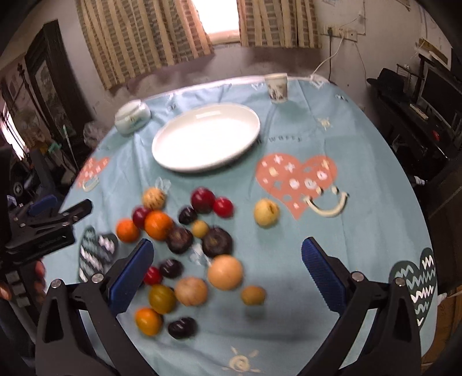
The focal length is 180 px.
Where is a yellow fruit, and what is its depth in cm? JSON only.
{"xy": [266, 213], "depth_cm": 23.5}
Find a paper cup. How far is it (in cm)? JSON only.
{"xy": [276, 88], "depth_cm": 43.1}
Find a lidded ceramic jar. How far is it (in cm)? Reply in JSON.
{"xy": [132, 116], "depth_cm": 48.3}
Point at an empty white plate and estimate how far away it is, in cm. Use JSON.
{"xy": [206, 137], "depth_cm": 40.9}
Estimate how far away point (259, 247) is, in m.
0.240
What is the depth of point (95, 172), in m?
0.431
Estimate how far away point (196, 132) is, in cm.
43.4
